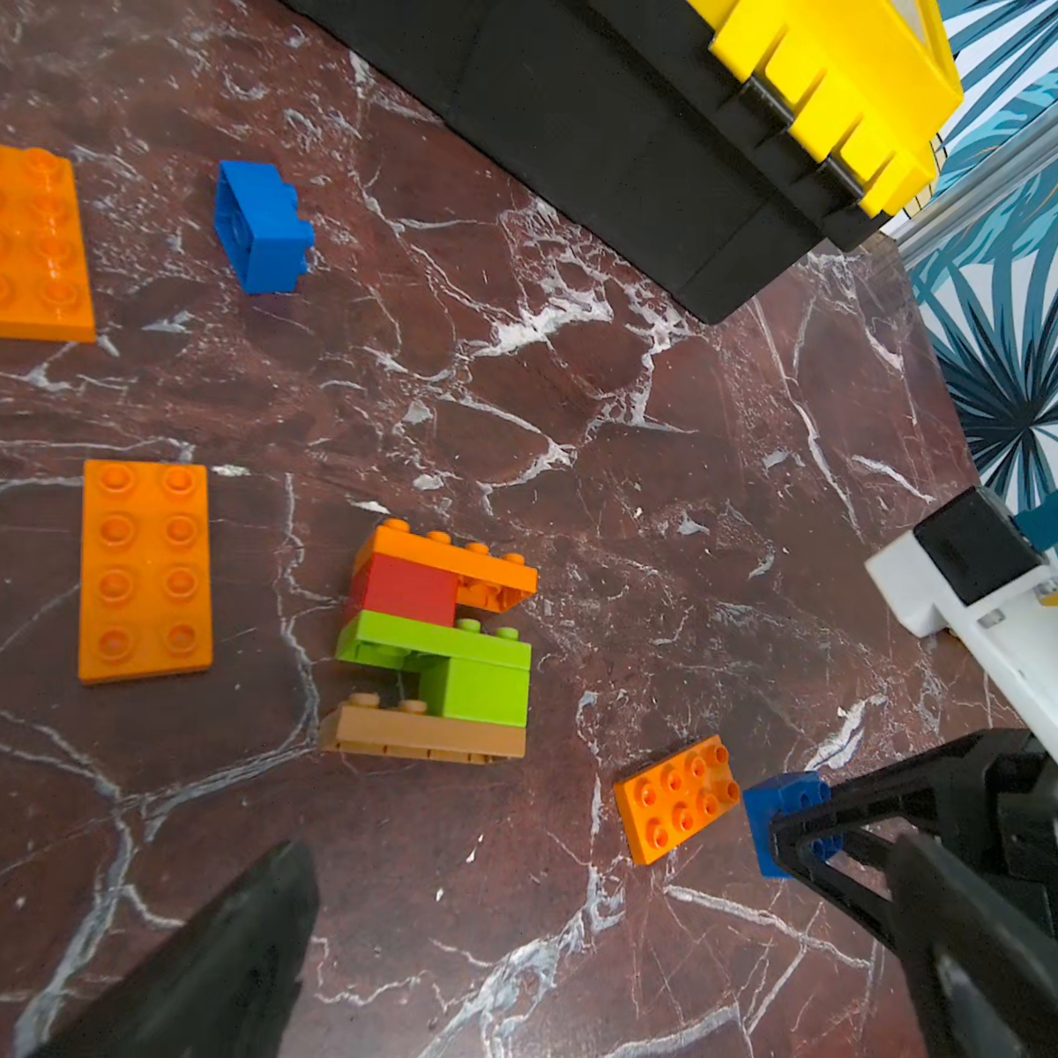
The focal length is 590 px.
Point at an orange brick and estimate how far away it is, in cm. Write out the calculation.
Location: (145, 592)
Edge pixels: (145, 463), (145, 675)
Apparent size = 675 − 463 = 212 px
True size ≈ 6.5 cm
Depth = focal length × true size / apparent size = 590 × 6.5 / 212 = 18.1 cm
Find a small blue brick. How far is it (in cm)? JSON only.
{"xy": [263, 233], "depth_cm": 21.9}
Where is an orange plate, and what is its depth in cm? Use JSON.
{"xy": [686, 791], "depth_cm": 27.2}
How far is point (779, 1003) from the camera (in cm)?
27.6
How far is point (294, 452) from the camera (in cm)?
23.1
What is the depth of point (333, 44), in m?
0.310
